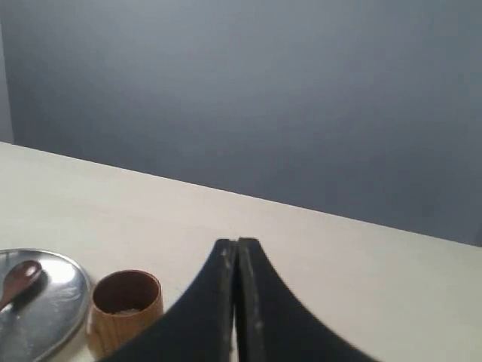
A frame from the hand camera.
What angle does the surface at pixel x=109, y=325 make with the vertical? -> 8°.
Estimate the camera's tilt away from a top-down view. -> 65°.
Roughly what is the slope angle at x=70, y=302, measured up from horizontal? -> 15°.
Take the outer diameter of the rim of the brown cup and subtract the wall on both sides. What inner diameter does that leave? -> 0.064 meters.
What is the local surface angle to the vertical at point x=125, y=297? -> 3°.
